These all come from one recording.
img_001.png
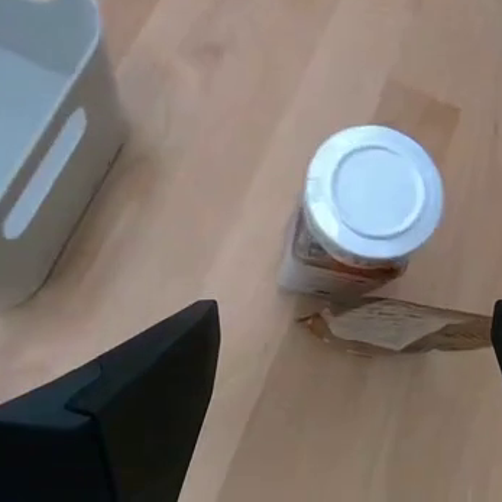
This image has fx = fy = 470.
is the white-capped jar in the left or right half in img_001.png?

right

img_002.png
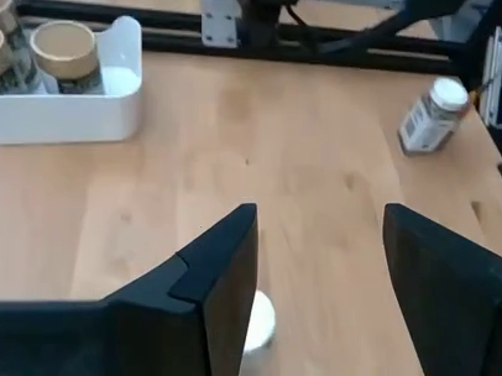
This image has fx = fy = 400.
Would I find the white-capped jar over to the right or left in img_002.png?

right

